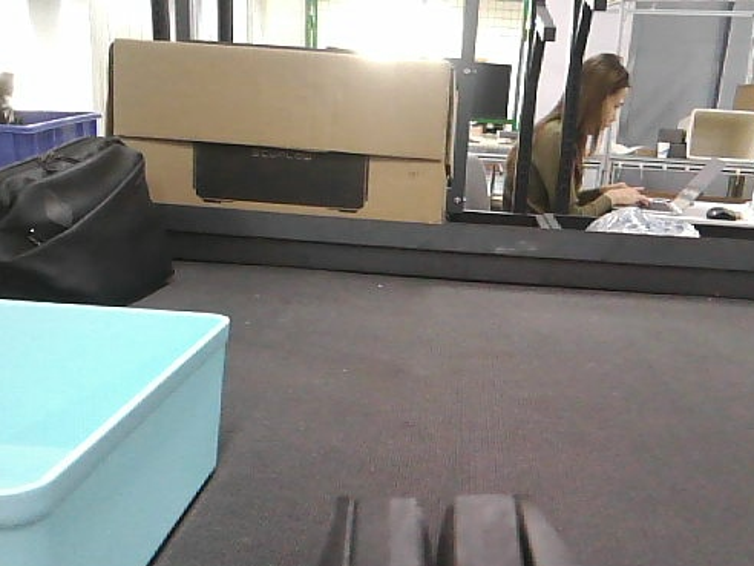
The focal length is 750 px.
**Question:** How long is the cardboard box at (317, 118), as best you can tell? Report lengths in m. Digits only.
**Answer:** 0.468

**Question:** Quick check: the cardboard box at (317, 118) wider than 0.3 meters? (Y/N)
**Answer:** N.

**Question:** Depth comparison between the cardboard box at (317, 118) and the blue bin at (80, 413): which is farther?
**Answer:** cardboard box

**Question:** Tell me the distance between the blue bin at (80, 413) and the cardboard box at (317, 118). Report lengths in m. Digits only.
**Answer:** 0.666

